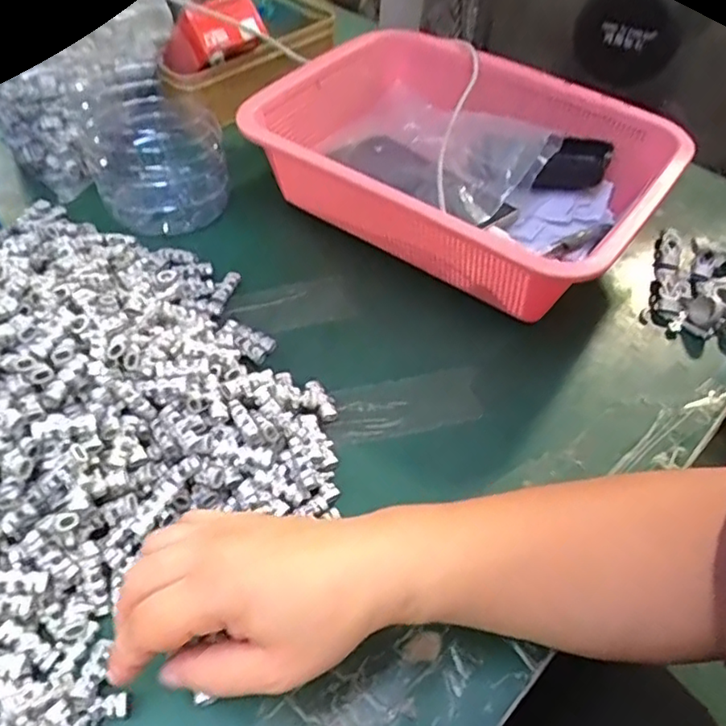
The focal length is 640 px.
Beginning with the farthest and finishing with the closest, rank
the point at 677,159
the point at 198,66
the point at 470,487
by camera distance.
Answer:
the point at 198,66 > the point at 677,159 > the point at 470,487

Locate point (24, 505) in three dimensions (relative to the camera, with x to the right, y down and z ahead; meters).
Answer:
(-0.172, 0.073, 0.326)

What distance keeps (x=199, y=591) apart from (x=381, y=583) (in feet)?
0.245

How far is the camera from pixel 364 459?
0.397 m

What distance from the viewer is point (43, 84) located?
0.518m

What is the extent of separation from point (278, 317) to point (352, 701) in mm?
267

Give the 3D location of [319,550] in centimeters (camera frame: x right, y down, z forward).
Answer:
(-1.8, 7.9, 26.9)

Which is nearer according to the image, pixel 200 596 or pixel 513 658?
pixel 200 596

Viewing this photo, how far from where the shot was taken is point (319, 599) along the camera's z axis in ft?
0.852

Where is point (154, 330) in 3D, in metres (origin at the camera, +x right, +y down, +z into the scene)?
(-0.135, -0.021, 0.417)

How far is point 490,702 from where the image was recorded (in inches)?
12.08

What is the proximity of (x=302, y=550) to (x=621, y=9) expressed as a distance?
0.604 m

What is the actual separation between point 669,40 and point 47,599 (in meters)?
0.637

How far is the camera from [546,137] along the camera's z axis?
0.483 m

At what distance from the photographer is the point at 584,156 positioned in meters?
0.520

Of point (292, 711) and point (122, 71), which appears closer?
point (292, 711)

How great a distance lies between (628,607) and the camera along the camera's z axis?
287 mm

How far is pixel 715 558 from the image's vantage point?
0.285 meters

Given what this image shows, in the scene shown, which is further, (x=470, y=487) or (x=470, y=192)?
(x=470, y=192)

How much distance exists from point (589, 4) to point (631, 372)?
371 millimetres

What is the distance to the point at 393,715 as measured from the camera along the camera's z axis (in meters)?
0.300

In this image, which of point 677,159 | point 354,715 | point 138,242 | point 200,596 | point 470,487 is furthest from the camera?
point 138,242

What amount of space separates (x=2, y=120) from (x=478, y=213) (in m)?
0.395
